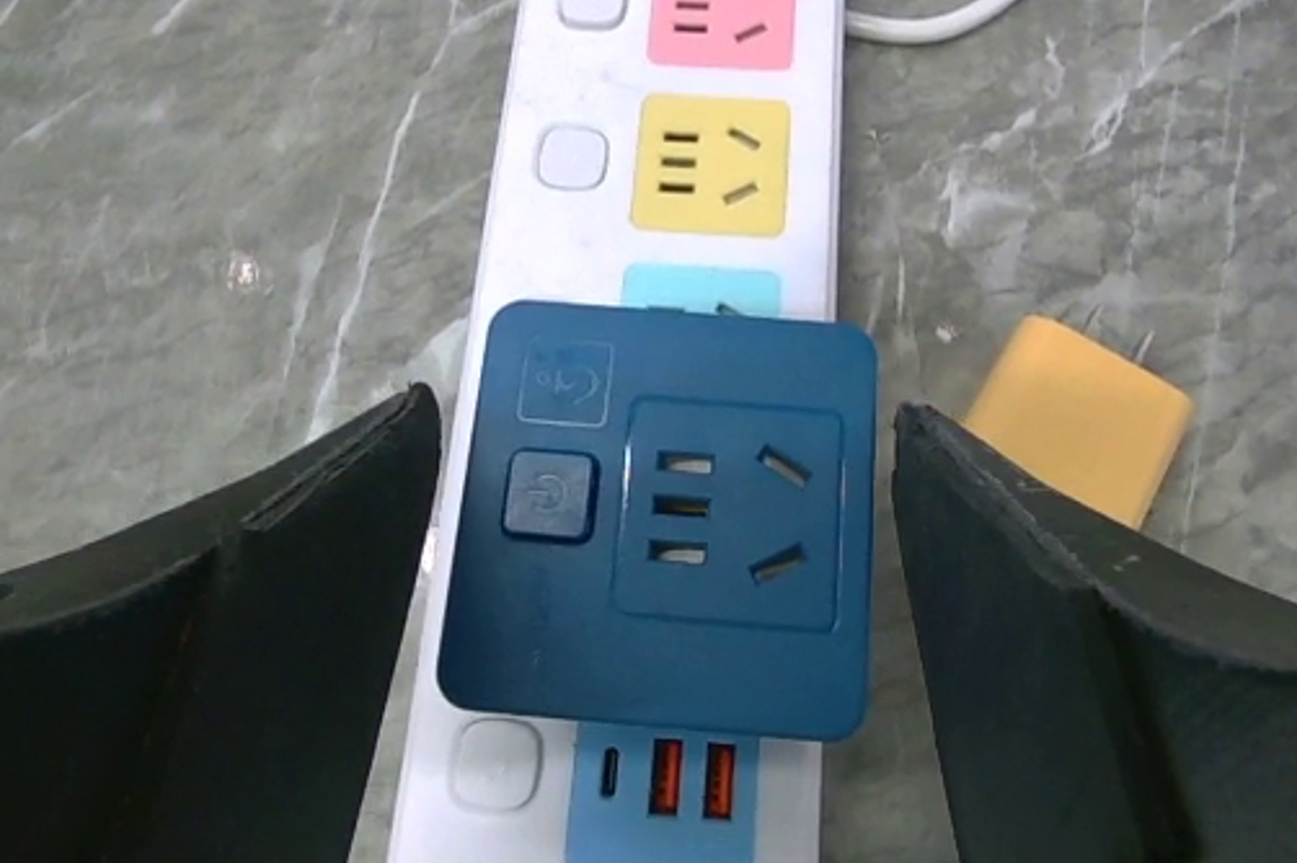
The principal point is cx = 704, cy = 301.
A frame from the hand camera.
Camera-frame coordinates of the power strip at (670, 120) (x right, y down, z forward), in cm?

[-0.8, -4.1, 23.0]

